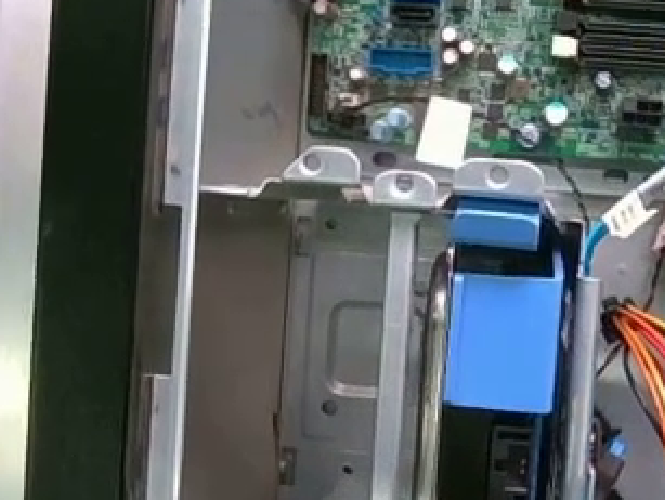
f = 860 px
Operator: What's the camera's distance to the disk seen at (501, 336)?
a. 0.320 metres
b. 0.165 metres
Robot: b
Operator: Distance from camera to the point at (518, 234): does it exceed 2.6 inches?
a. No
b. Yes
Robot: b
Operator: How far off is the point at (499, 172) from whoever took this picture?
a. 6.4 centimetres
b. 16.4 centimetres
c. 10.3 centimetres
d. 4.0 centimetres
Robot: b
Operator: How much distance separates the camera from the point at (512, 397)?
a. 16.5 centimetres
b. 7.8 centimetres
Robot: a
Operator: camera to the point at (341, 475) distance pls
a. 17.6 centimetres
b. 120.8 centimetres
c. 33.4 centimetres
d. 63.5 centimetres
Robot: c
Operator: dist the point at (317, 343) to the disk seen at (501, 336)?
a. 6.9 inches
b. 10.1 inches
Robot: a
